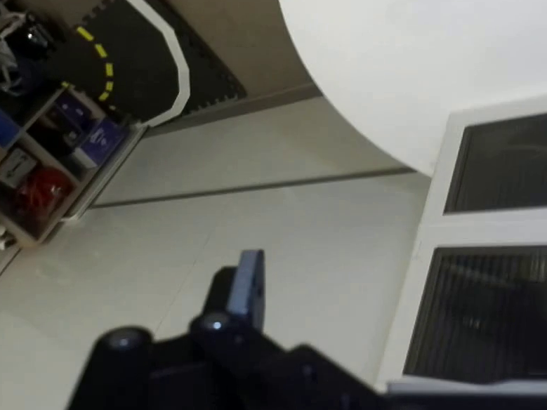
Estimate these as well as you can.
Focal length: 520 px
**Depth reading at pixel (135,274) (m)? No need to be exact. Number only.**
1.8

**How far from the camera would you say pixel (251,167) is (m)? No need to be exact. Number only.**
1.8

**Of pixel (269,99) and pixel (87,165), which has the smaller depth?**
pixel (269,99)

**Estimate the real-world distance between pixel (135,283) and pixel (251,167). Use m. No need to be exact. Number only.**
0.5

**How far from the camera would you say pixel (65,163) is (m)? No need to be exact. Number only.**
2.6

**distance from camera to pixel (20,76) (m)? No need to be exact. Number only.**
2.4

